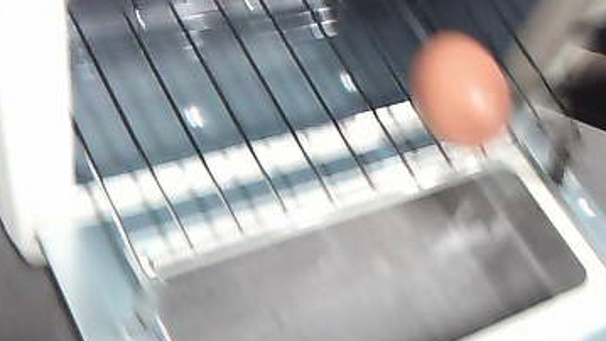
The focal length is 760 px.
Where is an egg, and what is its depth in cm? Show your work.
Location: (458, 88)
Endpoints: (421, 115), (498, 66)
Apparent size = √((498 − 421)² + (115 − 66)²) = 91 px
True size ≈ 4.3 cm
Depth = focal length × true size ÷ apparent size = 760 × 4.3 ÷ 91 = 35.9 cm
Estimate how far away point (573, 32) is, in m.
0.431
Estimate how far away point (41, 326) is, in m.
0.362
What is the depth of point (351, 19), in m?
0.497
